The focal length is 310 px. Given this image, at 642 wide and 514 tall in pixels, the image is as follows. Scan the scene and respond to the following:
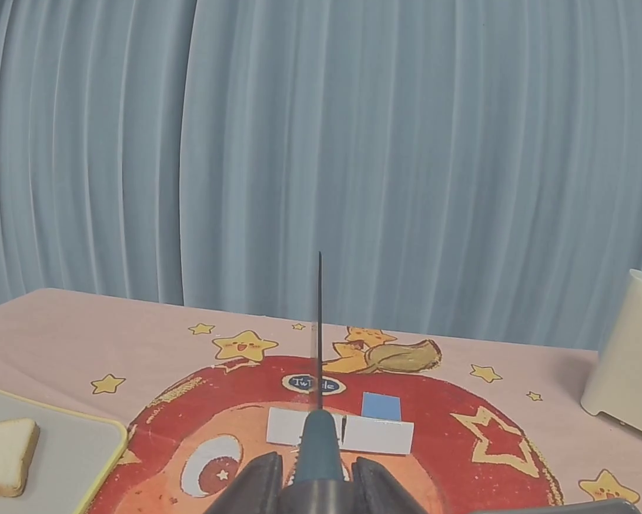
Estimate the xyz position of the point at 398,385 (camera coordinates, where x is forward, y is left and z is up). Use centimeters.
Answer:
(30.3, -8.4, -13.6)

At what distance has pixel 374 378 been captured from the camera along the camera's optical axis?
31.4cm

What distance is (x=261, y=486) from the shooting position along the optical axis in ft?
0.20

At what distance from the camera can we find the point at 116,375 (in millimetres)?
276

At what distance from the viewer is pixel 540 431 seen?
223 millimetres

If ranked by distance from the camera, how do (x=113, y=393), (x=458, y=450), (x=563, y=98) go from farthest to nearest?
1. (x=563, y=98)
2. (x=113, y=393)
3. (x=458, y=450)

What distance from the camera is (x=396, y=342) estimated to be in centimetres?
40.2

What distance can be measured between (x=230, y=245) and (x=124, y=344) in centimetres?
64.4

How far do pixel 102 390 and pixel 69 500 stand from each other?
139mm

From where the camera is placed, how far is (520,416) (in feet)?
0.81

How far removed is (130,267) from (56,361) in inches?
34.36

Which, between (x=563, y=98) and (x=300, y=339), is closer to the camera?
(x=300, y=339)

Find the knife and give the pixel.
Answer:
[320, 322]

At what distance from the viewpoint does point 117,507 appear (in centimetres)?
13.3

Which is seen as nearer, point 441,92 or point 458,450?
point 458,450

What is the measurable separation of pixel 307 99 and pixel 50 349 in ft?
2.85

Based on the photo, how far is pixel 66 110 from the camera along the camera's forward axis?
96.8cm

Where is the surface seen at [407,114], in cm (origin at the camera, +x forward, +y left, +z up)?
(82.9, -24.3, 41.0)
